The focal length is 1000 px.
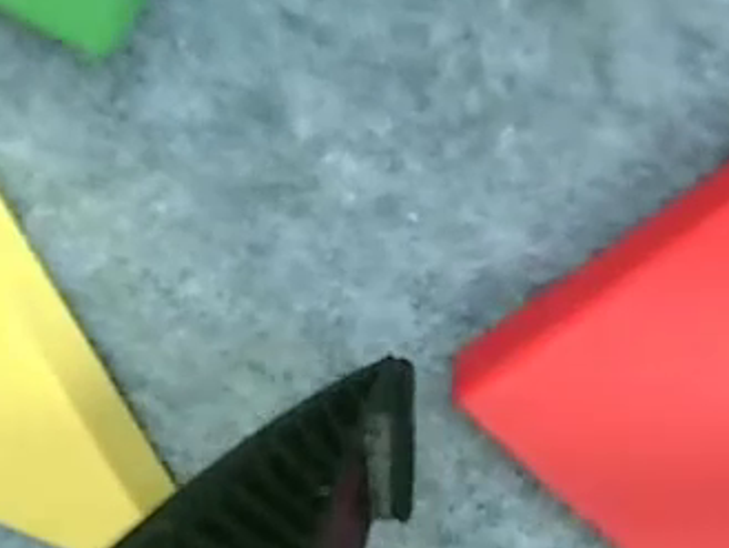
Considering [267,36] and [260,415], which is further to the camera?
[260,415]

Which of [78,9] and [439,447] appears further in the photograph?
[439,447]

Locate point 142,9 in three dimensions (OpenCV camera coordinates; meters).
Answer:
(-0.023, -0.028, 0.106)

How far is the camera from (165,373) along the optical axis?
0.437 feet

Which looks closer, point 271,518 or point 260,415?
point 271,518

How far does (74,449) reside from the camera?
0.426ft

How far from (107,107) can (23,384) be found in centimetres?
3.6

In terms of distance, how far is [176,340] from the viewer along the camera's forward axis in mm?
130

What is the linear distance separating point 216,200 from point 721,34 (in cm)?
5.9

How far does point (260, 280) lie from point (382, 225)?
0.058 feet

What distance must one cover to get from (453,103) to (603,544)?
6.7 cm

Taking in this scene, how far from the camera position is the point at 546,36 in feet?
0.325

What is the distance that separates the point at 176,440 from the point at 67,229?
3.3 cm

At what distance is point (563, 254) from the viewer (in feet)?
0.368

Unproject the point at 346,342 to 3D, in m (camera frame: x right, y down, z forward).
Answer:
(-0.002, 0.008, 0.125)

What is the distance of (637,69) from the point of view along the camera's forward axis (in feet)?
0.325

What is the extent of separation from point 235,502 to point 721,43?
2.57 inches

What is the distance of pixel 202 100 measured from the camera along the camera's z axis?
111 mm

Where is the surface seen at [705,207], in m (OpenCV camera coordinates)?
(0.035, -0.007, 0.098)

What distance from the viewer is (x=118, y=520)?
13.6cm

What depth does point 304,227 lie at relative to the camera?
0.384 feet
